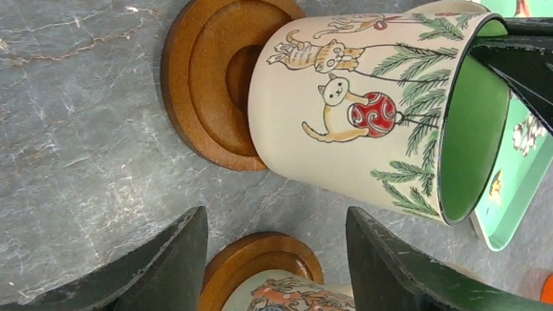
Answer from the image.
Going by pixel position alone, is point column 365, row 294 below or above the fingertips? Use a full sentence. Point column 365, row 294 appears below the fingertips in the image.
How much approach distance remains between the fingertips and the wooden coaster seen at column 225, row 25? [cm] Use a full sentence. Moving straight along its axis, the tool tip reaches the level of the wooden coaster seen at column 225, row 25 after 12.2 cm.
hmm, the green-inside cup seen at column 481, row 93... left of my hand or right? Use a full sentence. Relative to the end effector, the green-inside cup seen at column 481, row 93 falls on the right.
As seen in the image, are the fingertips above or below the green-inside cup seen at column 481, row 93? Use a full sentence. The fingertips appear below the green-inside cup seen at column 481, row 93 in the image.
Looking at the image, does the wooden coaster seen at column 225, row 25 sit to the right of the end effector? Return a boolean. false
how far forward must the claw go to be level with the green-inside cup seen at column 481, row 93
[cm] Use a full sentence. The green-inside cup seen at column 481, row 93 lies ahead of the gripper tips, along the gripper axis, by 9.4 cm.
